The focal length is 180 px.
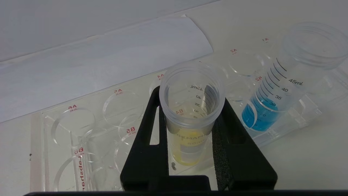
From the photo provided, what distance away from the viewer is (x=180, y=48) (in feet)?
0.865

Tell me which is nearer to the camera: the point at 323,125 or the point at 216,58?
the point at 323,125

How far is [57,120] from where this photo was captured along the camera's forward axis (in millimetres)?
207

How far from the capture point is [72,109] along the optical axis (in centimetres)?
21.4

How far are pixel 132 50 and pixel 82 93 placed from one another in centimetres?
9.4

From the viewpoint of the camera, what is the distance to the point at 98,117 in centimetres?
20.7

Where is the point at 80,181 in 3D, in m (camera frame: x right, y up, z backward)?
(-0.091, -0.084, -0.172)

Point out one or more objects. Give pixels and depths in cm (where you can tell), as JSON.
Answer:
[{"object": "blue-tipped tube", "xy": [272, 108], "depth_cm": 14.3}, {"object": "clear rack", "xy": [81, 127]}, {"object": "white sheet", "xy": [108, 59], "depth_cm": 25.5}]

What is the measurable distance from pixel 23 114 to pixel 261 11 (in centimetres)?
39.5

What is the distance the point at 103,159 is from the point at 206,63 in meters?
0.177

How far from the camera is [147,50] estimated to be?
0.263m

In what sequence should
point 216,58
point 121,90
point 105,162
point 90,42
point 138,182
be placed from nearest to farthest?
point 138,182 → point 105,162 → point 121,90 → point 216,58 → point 90,42

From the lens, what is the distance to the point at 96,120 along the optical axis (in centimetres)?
20.6

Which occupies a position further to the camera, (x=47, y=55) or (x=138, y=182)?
(x=47, y=55)

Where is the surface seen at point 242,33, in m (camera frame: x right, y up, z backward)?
(0.112, 0.100, -0.279)

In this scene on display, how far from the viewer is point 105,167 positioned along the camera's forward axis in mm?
175

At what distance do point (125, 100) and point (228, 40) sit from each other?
0.181m

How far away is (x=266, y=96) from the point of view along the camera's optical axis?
0.459 feet
